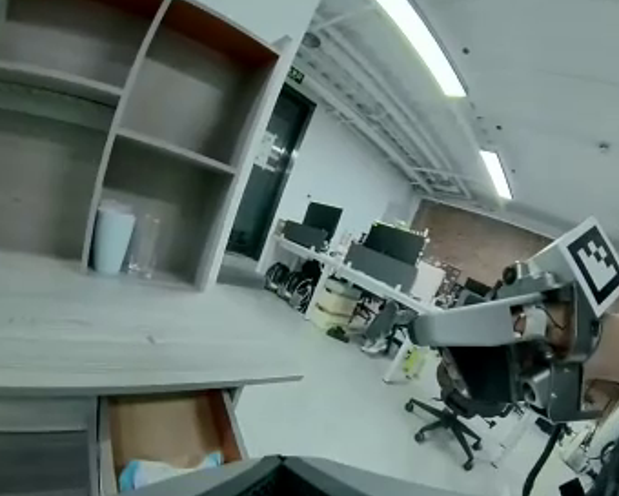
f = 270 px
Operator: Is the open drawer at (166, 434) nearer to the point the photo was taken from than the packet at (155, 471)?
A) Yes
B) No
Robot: B)
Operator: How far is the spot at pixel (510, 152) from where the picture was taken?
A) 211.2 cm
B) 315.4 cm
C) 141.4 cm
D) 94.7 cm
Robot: B)
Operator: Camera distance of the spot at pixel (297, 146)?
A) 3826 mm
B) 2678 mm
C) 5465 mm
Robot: A)
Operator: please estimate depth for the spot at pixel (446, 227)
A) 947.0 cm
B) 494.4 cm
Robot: B)
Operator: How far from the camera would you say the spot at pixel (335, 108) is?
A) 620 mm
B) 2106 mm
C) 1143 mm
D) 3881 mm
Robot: D)
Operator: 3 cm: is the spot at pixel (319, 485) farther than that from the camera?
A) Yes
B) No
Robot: A)
